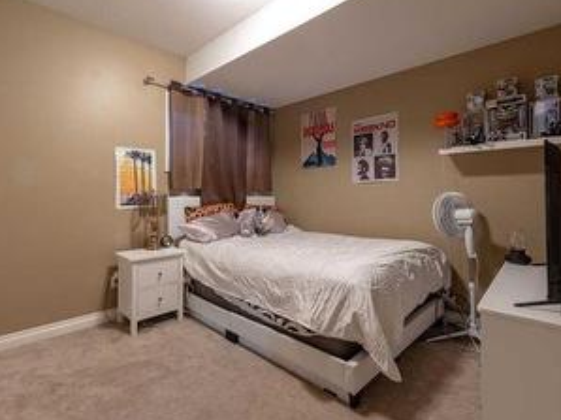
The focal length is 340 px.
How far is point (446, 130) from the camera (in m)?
2.83
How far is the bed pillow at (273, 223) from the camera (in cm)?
357.1
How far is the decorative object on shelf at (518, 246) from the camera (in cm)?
250.4
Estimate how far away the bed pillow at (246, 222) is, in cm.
345.7
